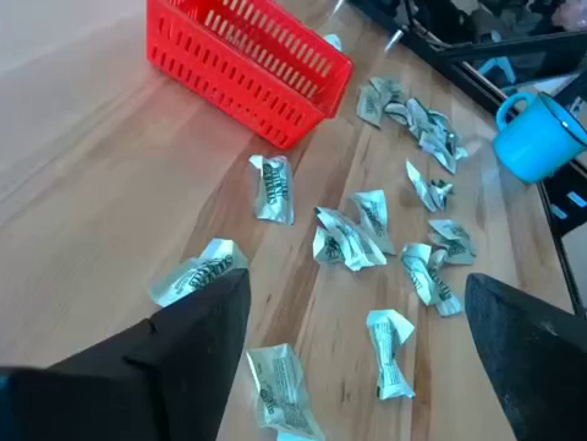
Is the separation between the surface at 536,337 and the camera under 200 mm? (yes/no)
yes
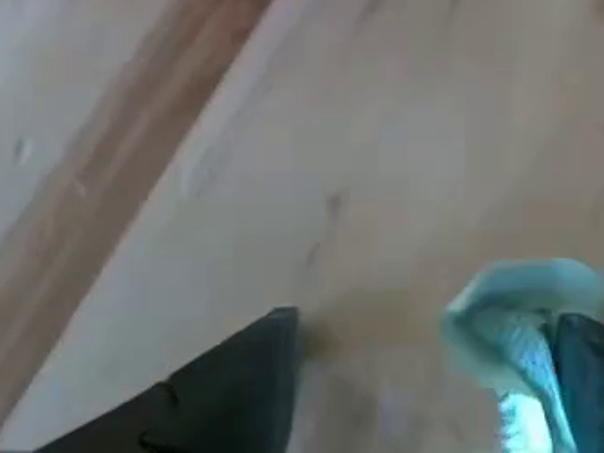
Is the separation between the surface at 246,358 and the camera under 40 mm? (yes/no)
no
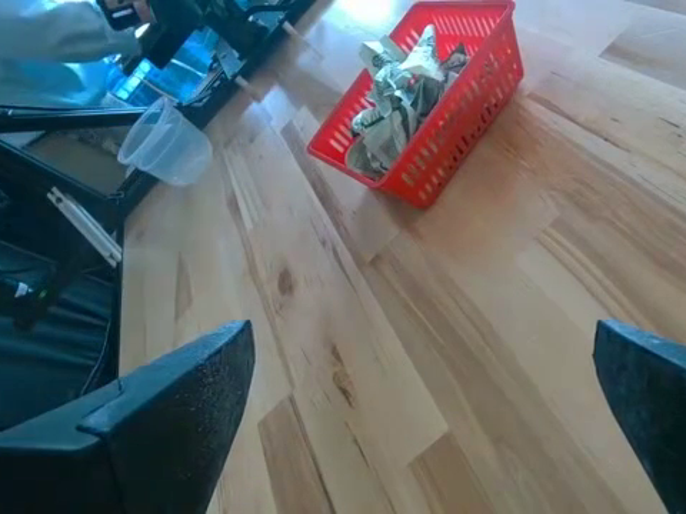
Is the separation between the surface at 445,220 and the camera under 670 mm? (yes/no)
yes
